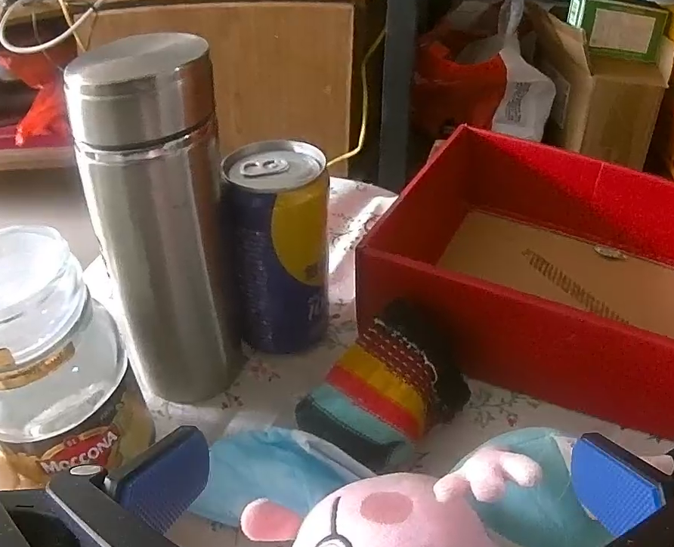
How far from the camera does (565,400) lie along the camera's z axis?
0.946 ft

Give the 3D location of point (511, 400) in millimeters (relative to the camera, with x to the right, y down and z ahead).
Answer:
(97, 71, 300)

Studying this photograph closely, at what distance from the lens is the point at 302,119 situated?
0.709 m

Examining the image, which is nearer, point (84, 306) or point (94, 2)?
point (84, 306)

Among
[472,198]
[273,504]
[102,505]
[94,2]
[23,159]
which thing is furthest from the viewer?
[23,159]

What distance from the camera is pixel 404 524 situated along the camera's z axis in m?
0.166

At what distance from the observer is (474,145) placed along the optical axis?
0.420 metres

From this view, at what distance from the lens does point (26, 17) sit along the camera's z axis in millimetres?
678

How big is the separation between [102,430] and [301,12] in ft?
1.825

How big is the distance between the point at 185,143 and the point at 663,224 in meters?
0.345

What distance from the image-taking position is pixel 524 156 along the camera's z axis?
407mm

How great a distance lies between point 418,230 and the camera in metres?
0.364

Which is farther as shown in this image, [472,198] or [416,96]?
[416,96]

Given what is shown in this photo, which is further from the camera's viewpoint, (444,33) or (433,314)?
(444,33)

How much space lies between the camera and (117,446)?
0.737 ft

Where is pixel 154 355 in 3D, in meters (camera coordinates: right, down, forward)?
(-0.095, 0.041, 0.282)

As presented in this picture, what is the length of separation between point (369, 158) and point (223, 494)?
1.839 feet

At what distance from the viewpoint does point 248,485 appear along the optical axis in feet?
0.791

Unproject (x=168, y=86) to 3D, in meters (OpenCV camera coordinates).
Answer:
(-0.064, -0.071, 0.200)

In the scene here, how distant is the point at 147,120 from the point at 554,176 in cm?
31.1

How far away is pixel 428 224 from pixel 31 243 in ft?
0.833

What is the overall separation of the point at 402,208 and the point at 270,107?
0.432m

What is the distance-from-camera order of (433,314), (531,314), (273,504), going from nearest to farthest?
(273,504) < (531,314) < (433,314)
